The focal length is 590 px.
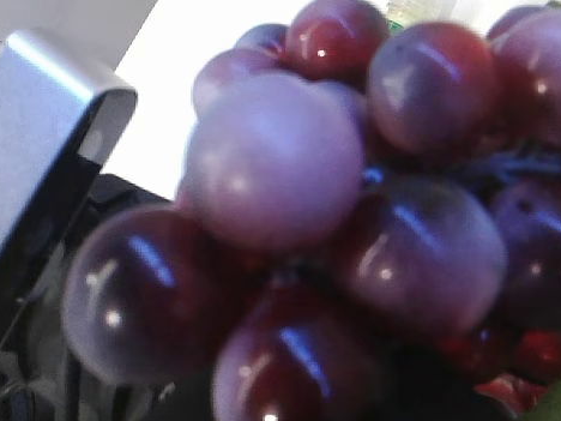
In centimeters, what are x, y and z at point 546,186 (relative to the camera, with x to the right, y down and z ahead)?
(4.4, -0.4, 9.6)

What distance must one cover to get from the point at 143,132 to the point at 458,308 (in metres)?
0.644

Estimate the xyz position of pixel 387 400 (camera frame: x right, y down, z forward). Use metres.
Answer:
(0.014, 0.024, 0.077)

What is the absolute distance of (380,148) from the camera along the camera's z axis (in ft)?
0.310

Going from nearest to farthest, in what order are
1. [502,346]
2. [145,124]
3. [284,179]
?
[284,179]
[502,346]
[145,124]

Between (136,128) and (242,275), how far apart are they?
2.102 feet

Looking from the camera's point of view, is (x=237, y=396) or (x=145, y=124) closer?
(x=237, y=396)

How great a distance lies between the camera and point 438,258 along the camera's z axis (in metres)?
0.079

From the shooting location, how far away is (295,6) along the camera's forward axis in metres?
0.574

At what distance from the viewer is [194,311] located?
82mm

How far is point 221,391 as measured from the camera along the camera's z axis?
0.078m

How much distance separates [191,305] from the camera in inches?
3.23

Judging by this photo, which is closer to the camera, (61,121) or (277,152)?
(277,152)

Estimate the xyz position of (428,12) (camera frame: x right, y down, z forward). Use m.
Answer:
(0.116, -0.155, 0.447)

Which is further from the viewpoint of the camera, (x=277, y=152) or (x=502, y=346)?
(x=502, y=346)

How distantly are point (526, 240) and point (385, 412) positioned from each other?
0.120 feet

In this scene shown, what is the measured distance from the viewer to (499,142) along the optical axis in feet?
0.321

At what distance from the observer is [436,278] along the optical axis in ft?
0.259

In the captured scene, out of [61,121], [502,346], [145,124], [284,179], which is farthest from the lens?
[145,124]

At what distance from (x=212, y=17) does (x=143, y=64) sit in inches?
4.52

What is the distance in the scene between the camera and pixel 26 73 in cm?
14.8

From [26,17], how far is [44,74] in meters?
1.051

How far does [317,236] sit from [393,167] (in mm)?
22
